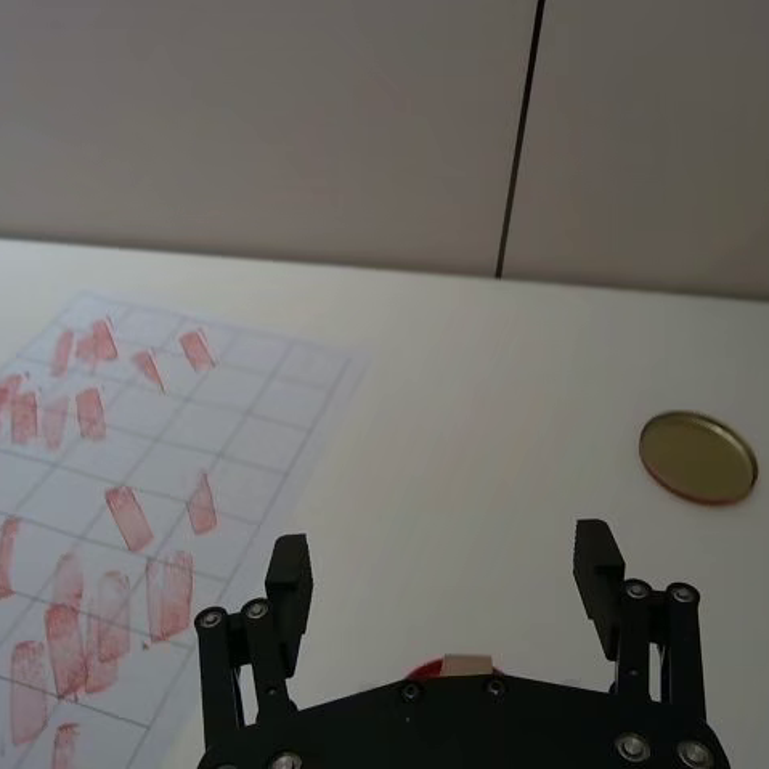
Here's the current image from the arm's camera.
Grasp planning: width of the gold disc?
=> around 0.07 m
